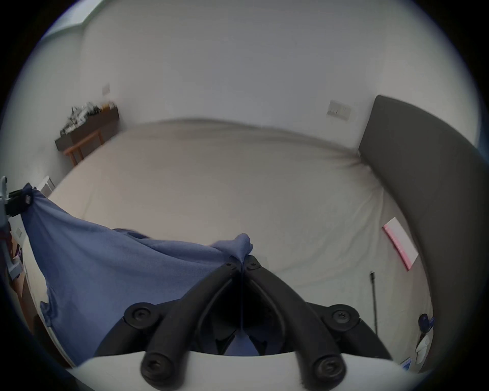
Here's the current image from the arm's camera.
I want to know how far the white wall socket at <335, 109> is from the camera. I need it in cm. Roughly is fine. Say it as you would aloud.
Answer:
seventy-six centimetres
